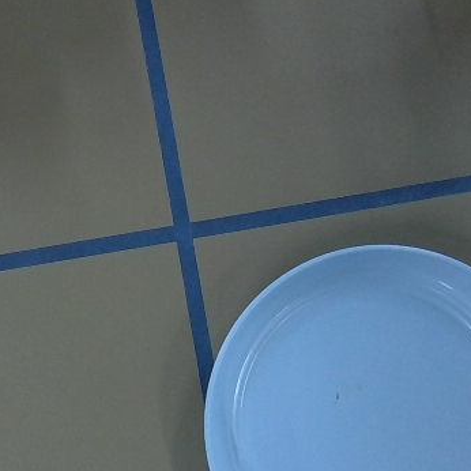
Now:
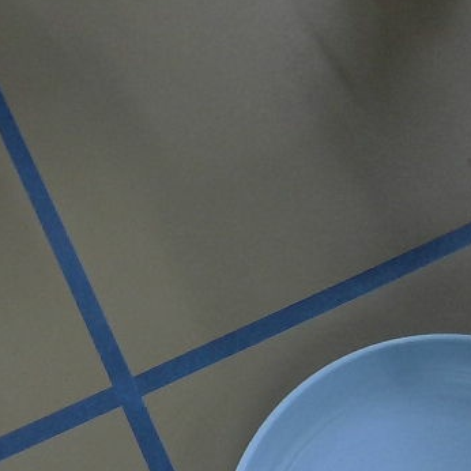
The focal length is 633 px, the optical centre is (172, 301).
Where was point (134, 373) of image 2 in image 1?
[191, 220]
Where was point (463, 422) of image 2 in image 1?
[423, 321]
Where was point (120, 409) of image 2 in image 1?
[175, 243]
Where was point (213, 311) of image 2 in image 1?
[264, 188]
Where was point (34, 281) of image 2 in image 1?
[134, 128]
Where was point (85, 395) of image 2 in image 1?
[151, 226]
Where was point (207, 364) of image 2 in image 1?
[248, 228]
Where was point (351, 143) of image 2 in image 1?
[417, 80]
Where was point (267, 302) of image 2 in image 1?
[307, 193]
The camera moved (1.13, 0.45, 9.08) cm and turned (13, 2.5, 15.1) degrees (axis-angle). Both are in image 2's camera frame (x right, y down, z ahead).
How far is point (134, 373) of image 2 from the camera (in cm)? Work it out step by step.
In image 1: (191, 220)
Lens distortion: small
Corrected for the turn = (191, 220) rotated by (-13, -2.5, -15.1) degrees = (161, 364)
Parallax in x = 161 − 134 = 27 px
Pixels from centre = 161 − 172 = -11 px
Depth = (focal length × move right − pixels from centre × move ahead) ÷ parallax = (633 × 1.13 − (-11) × 9.08) ÷ 27 = (715.29 − (-99.88)) ÷ 27 = 815.17 ÷ 27 = 30.2 cm
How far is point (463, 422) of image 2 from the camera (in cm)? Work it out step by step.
In image 1: (423, 321)
Lens distortion: small
Corrected for the turn = (423, 321) rotated by (-13, -2.5, -15.1) degrees = (412, 401)
Parallax in x = 412 − 463 = -51 px
Pixels from centre = 412 − 172 = 240 px
Depth = (focal length × move right − pixels from centre × move ahead) ÷ parallax = (633 × 1.13 − 240 × 9.08) ÷ (-51) = (715.29 − 2179.2) ÷ (-51) = -1463.91 ÷ (-51) = 28.7 cm
